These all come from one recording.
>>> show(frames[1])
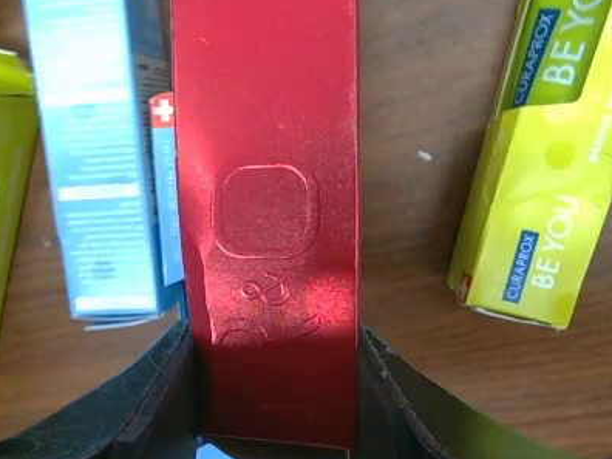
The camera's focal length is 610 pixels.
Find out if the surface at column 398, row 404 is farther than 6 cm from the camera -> Yes.
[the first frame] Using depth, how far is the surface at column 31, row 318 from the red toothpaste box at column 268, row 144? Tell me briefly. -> I'd say 17.4 cm.
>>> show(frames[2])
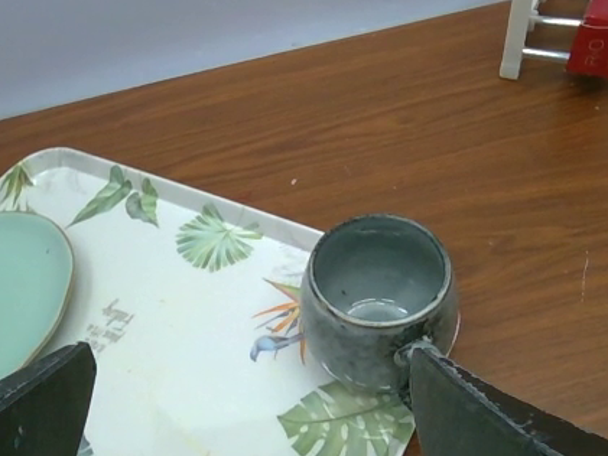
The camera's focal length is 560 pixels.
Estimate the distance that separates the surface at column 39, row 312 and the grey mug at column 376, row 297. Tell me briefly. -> Just about 25.8 cm.
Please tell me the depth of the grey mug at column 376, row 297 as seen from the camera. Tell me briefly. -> About 39.2 cm from the camera.
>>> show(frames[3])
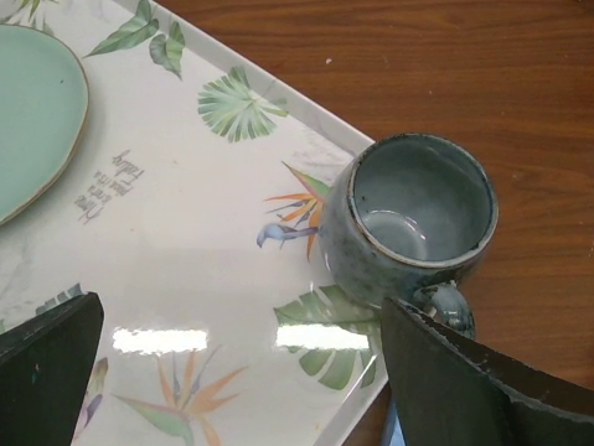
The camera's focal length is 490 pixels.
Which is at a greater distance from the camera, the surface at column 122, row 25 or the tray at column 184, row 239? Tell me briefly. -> The surface at column 122, row 25, I'd say.
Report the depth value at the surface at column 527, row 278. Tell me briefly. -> Looks like 33.8 cm.
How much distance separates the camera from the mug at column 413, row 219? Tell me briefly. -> It's about 33.3 cm away.
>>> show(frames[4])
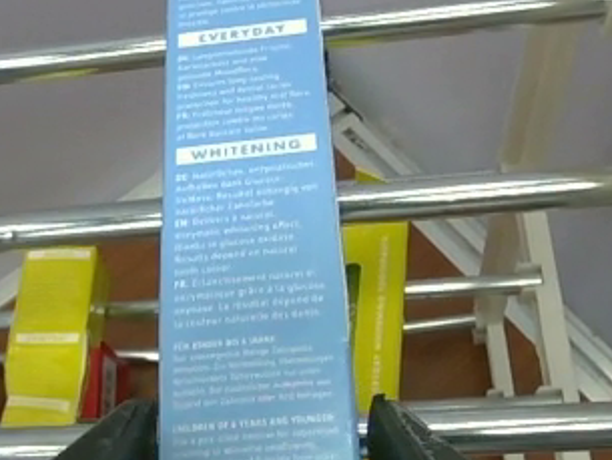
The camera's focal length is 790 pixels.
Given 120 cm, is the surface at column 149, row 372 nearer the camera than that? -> Yes.
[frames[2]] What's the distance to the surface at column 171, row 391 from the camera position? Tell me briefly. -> Estimated at 37.7 cm.
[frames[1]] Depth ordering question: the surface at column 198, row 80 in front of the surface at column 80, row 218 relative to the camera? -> Yes.
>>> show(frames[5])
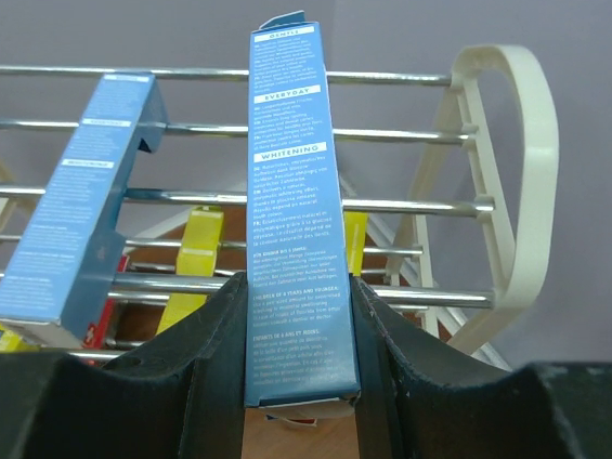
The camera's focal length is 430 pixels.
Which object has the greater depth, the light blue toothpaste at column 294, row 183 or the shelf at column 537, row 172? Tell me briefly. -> Probably the shelf.
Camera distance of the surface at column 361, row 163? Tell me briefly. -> 69.4 cm or so.
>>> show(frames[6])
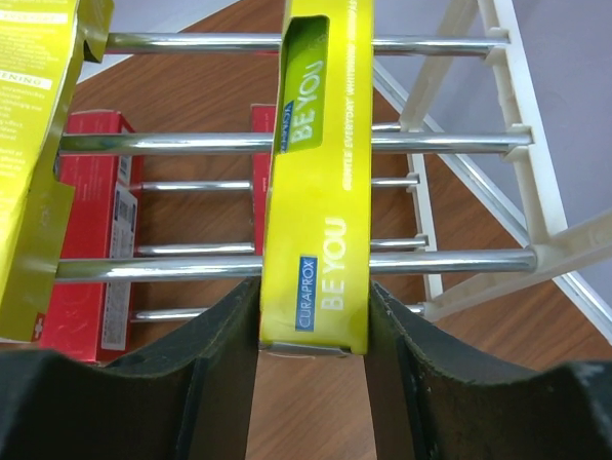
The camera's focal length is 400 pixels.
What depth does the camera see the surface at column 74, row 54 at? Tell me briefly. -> Its depth is about 15.1 cm.
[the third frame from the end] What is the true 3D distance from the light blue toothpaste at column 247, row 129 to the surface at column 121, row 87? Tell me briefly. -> It's about 45.6 cm.
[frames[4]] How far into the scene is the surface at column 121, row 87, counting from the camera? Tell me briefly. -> 59.0 cm or so.
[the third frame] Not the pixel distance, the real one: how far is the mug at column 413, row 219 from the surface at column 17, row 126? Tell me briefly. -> My estimate is 30.4 cm.
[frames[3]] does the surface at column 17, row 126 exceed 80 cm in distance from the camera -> No.
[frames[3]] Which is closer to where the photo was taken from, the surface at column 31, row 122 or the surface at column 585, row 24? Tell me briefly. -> That's the surface at column 31, row 122.
